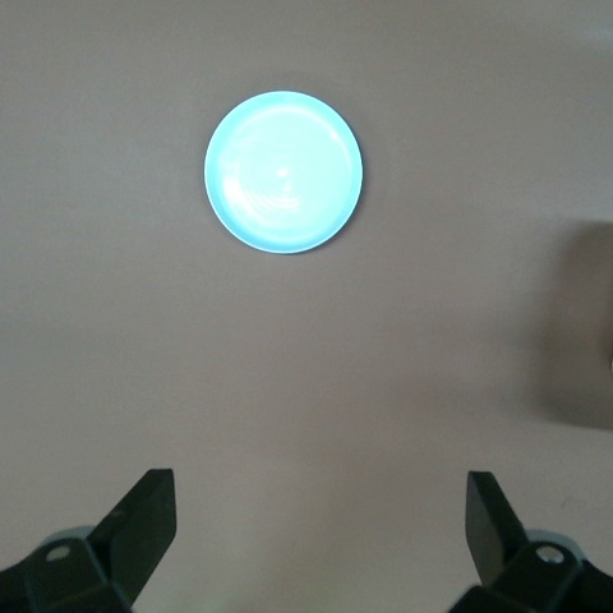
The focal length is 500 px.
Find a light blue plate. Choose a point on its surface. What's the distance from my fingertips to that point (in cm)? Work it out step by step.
Where the fingertips would meet: pixel (320, 499), depth ≈ 16.4 cm
Light blue plate: pixel (284, 158), depth ≈ 58.5 cm
Ahead = object depth − fingertip depth = 58.5 − 16.4 = 42.1 cm
Right of the fingertips ≈ -6.9 cm
Down from the fingertips ≈ -24.3 cm
Total distance = √(ahead² + right² + down²) = √(42.1² + (-6.9)² + (-24.3)²) = 49.1 cm
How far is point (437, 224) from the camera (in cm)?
59.8
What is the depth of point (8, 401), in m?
0.635
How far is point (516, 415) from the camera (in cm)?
62.6
